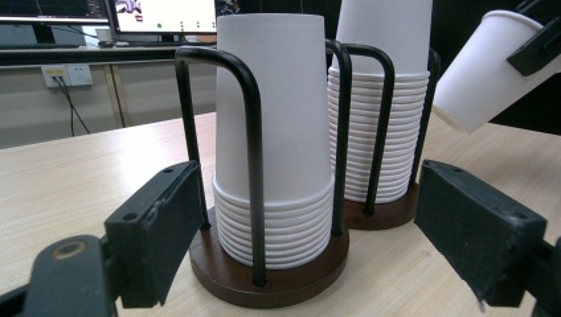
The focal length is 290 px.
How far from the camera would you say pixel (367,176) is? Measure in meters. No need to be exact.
0.22m

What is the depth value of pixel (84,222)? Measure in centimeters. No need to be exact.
23cm

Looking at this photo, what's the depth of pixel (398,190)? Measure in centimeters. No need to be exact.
23cm

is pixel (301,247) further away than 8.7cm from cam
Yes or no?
yes

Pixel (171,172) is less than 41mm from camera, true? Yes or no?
no

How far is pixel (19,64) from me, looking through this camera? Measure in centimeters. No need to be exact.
107cm

